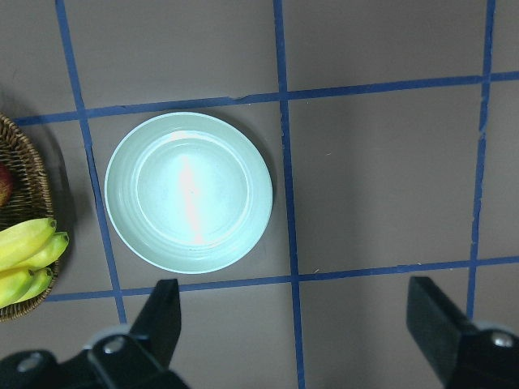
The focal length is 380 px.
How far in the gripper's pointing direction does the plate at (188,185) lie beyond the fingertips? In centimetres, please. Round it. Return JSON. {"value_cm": 31}
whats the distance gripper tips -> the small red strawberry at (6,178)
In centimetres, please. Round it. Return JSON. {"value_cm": 42}
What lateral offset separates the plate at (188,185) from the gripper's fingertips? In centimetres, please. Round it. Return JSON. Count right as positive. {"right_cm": -11}
